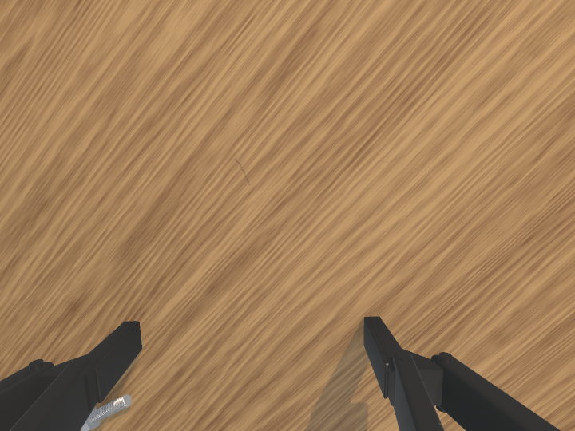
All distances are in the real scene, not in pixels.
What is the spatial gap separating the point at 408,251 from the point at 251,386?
102 mm

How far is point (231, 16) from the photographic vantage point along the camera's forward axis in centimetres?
13.9

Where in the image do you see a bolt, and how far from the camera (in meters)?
(106, 412), 0.172 meters

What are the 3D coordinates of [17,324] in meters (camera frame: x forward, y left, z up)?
(0.172, 0.134, -0.054)

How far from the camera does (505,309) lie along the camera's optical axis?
0.526 feet

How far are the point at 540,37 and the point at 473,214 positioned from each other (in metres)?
0.073

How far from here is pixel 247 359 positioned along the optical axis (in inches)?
6.74

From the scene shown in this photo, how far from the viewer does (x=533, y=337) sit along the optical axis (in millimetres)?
163

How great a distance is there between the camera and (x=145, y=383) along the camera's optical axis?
0.176m

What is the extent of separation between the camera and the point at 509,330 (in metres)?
0.163

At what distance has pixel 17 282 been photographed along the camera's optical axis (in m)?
0.168

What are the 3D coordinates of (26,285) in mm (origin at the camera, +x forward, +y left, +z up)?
(168, 125, -34)

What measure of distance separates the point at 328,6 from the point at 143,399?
20.2cm

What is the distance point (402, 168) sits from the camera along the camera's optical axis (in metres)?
0.149
